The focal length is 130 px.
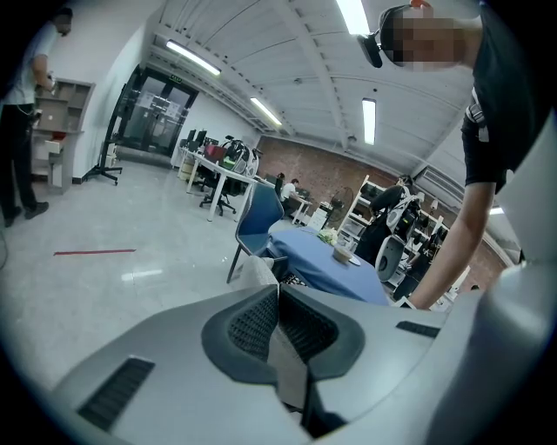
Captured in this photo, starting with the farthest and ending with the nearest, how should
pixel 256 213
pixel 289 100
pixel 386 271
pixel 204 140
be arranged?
pixel 289 100 > pixel 204 140 > pixel 386 271 > pixel 256 213

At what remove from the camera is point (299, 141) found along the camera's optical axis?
14.336 feet

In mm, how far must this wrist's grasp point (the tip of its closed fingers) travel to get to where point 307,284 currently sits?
460

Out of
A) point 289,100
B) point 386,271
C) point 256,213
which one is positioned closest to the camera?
point 256,213

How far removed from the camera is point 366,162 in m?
3.292

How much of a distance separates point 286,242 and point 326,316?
52.4 centimetres

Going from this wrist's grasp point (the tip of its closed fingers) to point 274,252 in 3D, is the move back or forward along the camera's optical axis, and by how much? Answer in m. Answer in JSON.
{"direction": "forward", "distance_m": 0.448}

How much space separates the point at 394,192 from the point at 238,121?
5473mm

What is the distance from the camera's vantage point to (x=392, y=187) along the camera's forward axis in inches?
45.79

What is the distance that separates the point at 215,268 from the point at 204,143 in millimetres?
2586

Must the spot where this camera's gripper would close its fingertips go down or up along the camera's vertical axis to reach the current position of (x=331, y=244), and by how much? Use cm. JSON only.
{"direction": "down", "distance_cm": 12.4}

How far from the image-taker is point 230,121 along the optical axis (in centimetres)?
406.7

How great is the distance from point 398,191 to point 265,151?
5190mm

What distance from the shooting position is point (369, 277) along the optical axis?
2.071ft

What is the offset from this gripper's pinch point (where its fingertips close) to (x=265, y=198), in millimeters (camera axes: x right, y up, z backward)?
(-100, 225, -908)

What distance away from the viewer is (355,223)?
2.888 meters

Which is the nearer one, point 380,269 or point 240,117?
point 380,269

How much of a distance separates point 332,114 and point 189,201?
10.938 feet

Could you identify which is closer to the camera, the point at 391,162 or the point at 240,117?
the point at 391,162

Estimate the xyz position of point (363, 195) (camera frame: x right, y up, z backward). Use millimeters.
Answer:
(2128, 611, -2916)

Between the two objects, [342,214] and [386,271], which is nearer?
[386,271]

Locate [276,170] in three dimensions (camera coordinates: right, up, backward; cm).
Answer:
(-4.9, 193.2, -492.0)

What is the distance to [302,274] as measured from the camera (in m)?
0.516

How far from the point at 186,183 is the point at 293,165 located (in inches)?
137.39

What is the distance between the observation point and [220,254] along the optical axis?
51.64 inches

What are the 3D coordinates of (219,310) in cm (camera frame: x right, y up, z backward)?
(-4.0, -6.2, -7.6)

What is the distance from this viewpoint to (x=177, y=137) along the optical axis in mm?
3230
